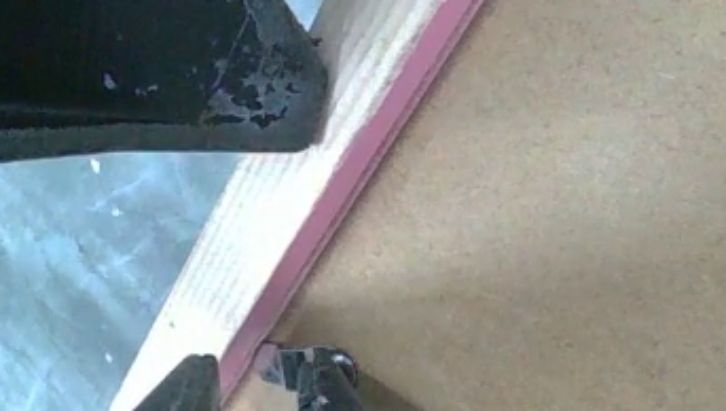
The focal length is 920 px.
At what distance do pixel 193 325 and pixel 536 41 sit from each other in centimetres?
8.3

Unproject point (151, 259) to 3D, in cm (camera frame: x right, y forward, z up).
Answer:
(-4.5, 19.0, -1.1)

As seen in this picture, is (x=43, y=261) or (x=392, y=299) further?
(x=43, y=261)

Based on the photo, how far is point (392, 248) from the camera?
0.145 m

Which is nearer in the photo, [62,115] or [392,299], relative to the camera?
[62,115]

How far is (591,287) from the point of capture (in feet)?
0.415

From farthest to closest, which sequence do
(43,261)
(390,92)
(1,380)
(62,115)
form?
(1,380)
(43,261)
(390,92)
(62,115)

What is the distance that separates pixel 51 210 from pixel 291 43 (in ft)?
0.359

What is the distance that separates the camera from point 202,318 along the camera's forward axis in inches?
6.56

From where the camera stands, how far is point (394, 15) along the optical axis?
13.2 cm

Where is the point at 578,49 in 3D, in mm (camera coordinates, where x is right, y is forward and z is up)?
(27, 121, 20)

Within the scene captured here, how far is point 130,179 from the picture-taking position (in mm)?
190

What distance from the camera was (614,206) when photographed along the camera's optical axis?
12.2 cm

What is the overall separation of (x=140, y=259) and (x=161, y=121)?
8.3 cm

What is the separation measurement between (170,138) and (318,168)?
1.22 inches

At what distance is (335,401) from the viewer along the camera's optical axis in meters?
0.118

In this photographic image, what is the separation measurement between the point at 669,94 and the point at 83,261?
13.8 cm

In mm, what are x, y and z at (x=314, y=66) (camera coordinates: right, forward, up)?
(-7, 130, 19)

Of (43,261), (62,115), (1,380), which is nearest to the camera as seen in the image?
(62,115)

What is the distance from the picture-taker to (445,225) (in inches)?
5.45

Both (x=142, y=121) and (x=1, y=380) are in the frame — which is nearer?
(x=142, y=121)

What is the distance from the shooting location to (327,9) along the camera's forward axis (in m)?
0.141
